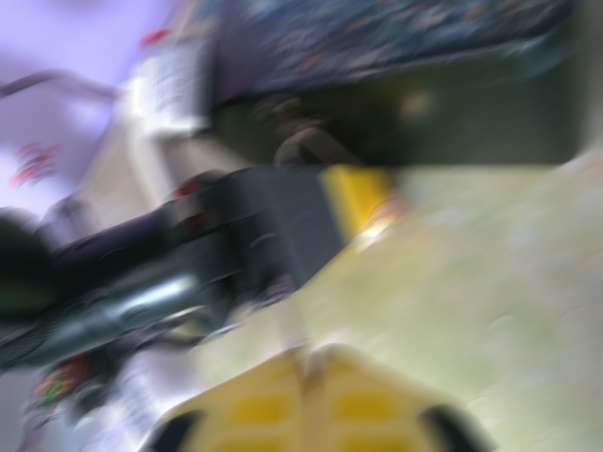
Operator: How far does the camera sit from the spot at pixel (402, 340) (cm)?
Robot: 18.5 cm
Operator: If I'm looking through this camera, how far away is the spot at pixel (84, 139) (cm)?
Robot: 61.2 cm
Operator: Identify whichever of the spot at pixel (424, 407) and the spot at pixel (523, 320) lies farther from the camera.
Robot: The spot at pixel (523, 320)
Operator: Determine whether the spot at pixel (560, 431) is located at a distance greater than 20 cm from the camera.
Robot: No
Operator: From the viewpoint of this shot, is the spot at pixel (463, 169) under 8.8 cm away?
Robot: No
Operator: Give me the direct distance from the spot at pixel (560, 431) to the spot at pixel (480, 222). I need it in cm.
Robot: 9.1 cm
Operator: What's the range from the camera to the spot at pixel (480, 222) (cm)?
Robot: 18.0 cm
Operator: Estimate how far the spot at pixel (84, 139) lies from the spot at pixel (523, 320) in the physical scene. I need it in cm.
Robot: 67.7 cm
